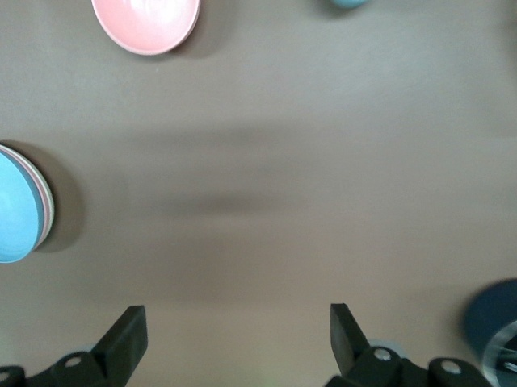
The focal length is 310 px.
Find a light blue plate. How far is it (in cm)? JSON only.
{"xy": [20, 199], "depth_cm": 48.1}
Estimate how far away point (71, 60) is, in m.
0.458
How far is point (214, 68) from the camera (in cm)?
43.8
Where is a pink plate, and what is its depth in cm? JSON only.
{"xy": [146, 27], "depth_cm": 42.3}
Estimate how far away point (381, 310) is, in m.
0.520
